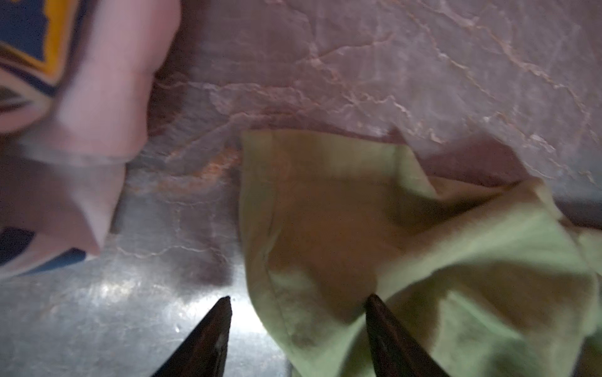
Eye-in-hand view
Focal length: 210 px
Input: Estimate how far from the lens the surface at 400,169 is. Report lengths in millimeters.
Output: Approx. 120 millimeters.
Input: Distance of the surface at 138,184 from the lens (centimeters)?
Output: Approx. 8.8 centimeters.
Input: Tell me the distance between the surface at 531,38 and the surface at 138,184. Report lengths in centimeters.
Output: Approx. 24.4 centimeters.
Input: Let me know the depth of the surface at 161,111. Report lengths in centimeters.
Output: Approx. 8.6 centimeters.
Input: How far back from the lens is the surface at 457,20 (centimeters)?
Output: Approx. 12.1 centimeters.
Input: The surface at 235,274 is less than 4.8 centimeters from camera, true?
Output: No.
